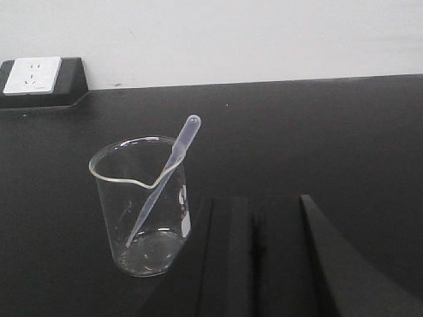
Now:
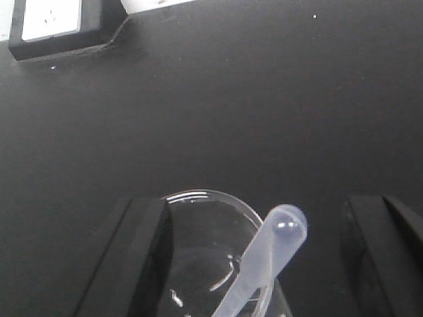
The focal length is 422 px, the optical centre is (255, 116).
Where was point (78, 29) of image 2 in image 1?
[51, 91]
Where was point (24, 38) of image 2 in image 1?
[4, 91]
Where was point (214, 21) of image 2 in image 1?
[156, 101]
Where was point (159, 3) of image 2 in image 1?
[115, 86]
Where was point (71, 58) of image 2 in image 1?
[39, 111]
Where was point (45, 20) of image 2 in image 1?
[26, 82]
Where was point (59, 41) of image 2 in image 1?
[32, 98]
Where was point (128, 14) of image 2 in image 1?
[89, 90]
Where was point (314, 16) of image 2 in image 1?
[225, 105]
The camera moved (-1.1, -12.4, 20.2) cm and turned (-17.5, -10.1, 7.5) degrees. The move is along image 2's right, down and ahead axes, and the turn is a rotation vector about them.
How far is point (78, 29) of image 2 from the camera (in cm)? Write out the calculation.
In image 1: (51, 91)
Lens distortion: small
Without the rotation = (51, 91) rotated by (17.5, 10.1, -7.5) degrees = (118, -16)
Parallax in y = -16 - 29 = -45 px
Pixels from centre = -16 - 116 = -132 px
Depth = (focal length × move down - pixels from centre × move ahead) / parallax = (422 × (-12.4) - (-132) × 20.2) / (-45) = (-5232.8 - (-2666.4)) / (-45) = -2566.4 / (-45) = 57.0 cm
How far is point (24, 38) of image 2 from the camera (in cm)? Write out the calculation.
In image 1: (4, 91)
Lens distortion: small
Without the rotation = (4, 91) rotated by (17.5, 10.1, -7.5) degrees = (77, -8)
Parallax in x = 77 - 24 = 53 px
Pixels from centre = 77 - 255 = -178 px
Depth = (focal length × move right - pixels from centre × move ahead) / parallax = (422 × (-1.1) - (-178) × 20.2) / 53 = (-464.2 - (-3595.6)) / 53 = 3131.4 / 53 = 59.1 cm
